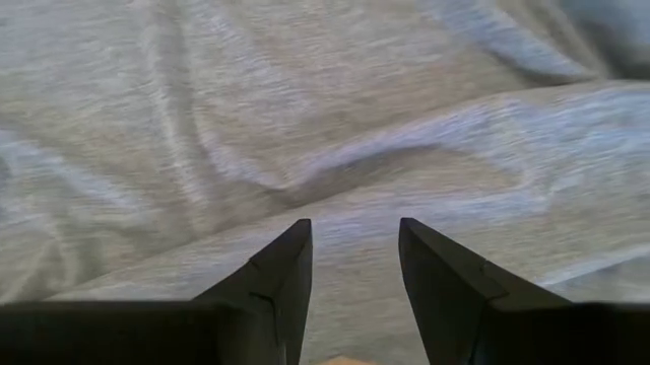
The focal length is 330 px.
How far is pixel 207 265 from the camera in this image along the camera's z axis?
0.156 m

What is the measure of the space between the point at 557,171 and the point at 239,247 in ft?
0.546

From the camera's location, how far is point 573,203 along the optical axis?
167 mm

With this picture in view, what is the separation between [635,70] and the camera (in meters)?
0.178

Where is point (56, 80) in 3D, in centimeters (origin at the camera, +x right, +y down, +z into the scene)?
(-13.5, -5.2, 16.4)

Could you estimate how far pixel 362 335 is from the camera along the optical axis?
0.155 metres

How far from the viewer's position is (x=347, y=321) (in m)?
0.156

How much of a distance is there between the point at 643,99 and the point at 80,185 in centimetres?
29.5

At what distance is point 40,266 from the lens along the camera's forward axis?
6.01 inches

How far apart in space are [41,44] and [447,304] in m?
0.219

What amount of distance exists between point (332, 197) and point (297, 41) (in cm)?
8.5

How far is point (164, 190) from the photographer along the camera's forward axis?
16.0 cm

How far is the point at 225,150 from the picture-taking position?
16.3cm

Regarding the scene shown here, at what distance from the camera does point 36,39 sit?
166mm

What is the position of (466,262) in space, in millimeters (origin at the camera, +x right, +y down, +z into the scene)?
(31, 17, 72)

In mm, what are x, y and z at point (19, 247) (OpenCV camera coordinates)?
(-144, 30, 153)

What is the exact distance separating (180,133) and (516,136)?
6.79 inches

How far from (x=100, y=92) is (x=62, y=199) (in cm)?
5.6
